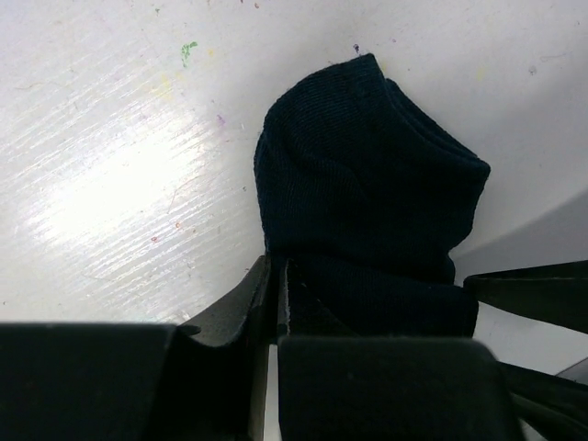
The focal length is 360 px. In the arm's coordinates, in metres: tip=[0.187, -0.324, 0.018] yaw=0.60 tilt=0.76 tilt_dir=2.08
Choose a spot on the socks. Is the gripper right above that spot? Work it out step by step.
Socks: at (367, 203)
Going straight down, the gripper lands at: (277, 259)
Error right in the picture ~ 0.037 m
Error up in the picture ~ 0.026 m
Picture right, in the arm's axes = (cos(yaw), sin(yaw)) = (cos(0.60), sin(0.60)) = (0.825, 0.565)
Picture up, in the arm's axes = (-sin(yaw), cos(yaw)) = (-0.565, 0.825)
Move = error right * picture right + error up * picture up = 0.037 * (0.825, 0.565) + 0.026 * (-0.565, 0.825) = (0.016, 0.042) m
New position = tip + move = (0.187, -0.324) + (0.016, 0.042) = (0.203, -0.282) m
Distance to move = sqrt(0.016**2 + 0.042**2) = 0.045 m
Lined up (within 0.02 m)? 0.045 >= 0.02, so no
